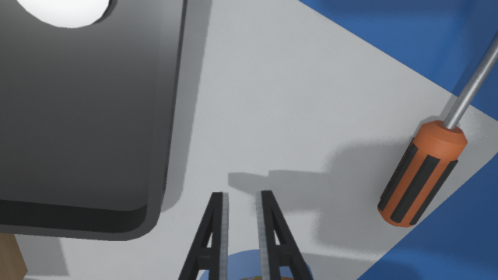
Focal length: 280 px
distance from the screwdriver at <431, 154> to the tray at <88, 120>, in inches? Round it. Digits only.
5
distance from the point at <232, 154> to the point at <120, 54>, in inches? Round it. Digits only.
2
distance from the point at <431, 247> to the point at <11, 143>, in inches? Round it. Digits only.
8
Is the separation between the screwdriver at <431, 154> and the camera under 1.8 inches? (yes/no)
no
